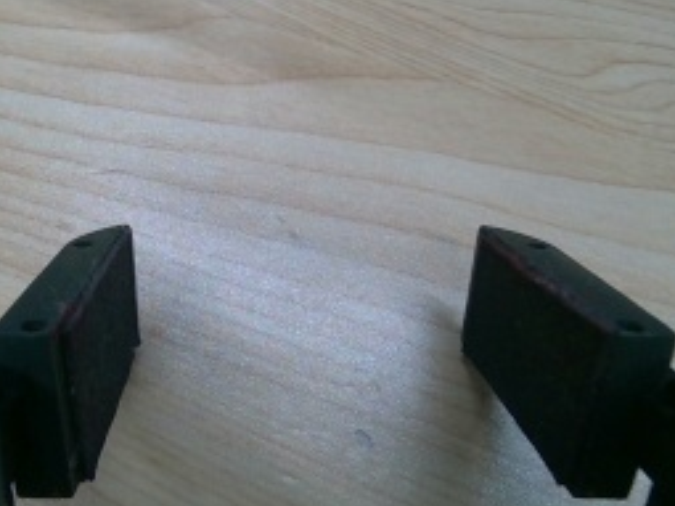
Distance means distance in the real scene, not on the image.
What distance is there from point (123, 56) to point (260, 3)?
40mm

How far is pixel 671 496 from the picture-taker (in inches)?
2.76

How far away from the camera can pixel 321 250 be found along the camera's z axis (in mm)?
120

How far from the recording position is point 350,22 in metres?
0.15

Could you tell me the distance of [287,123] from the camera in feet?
0.44

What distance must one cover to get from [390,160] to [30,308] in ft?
0.29

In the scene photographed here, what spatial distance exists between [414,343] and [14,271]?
8.0 centimetres

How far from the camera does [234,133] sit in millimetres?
131

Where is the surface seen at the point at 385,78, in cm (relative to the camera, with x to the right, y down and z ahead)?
(1.1, -4.3, 14.5)

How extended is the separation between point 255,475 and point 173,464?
1.4 centimetres

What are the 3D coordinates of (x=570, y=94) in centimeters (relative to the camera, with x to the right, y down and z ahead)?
(5.6, -3.9, 15.0)

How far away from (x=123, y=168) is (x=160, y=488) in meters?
0.07

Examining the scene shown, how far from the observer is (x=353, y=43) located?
14.9cm

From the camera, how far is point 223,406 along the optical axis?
4.00 inches

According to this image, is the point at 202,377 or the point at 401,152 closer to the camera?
the point at 202,377

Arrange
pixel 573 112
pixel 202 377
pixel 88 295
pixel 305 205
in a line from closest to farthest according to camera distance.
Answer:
1. pixel 88 295
2. pixel 202 377
3. pixel 305 205
4. pixel 573 112

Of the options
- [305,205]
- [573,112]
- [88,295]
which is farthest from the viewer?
[573,112]

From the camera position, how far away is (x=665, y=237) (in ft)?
0.43

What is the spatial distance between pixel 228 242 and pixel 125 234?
0.106 feet

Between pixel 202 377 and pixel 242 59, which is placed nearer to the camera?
pixel 202 377

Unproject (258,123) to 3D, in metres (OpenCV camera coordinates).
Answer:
(-0.019, -0.030, 0.133)

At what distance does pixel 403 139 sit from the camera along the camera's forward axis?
0.14 metres

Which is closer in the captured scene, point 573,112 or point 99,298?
point 99,298
